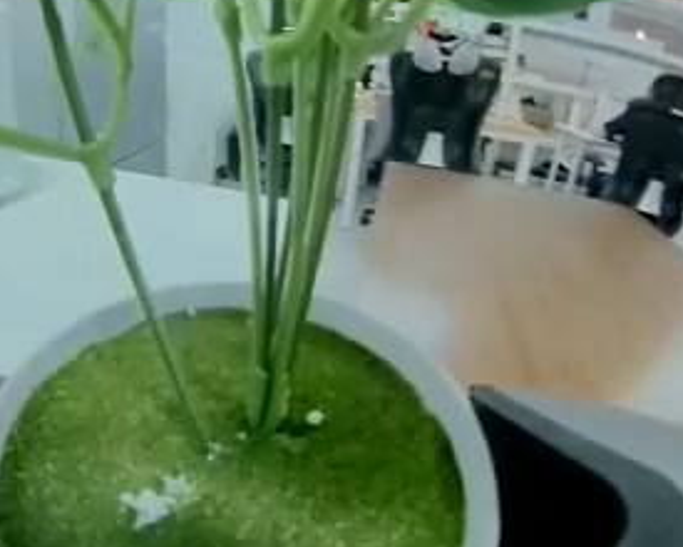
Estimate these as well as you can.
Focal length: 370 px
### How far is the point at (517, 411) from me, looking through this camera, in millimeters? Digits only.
87

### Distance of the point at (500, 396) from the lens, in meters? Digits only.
0.095

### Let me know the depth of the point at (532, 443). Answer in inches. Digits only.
3.1

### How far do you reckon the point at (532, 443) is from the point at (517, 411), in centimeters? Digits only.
0.9

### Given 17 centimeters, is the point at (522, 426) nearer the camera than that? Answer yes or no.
yes

